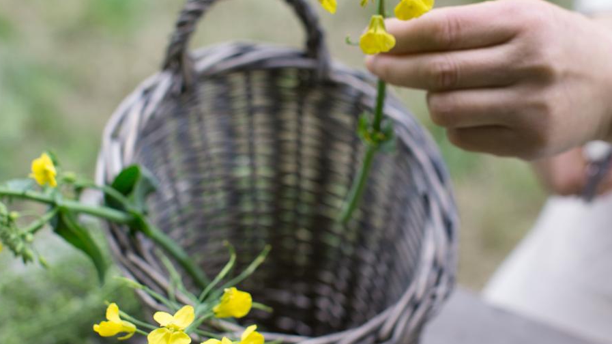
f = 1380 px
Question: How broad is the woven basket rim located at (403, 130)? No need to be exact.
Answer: Approximately 23 cm

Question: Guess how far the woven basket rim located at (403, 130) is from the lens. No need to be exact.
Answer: Approximately 90 cm

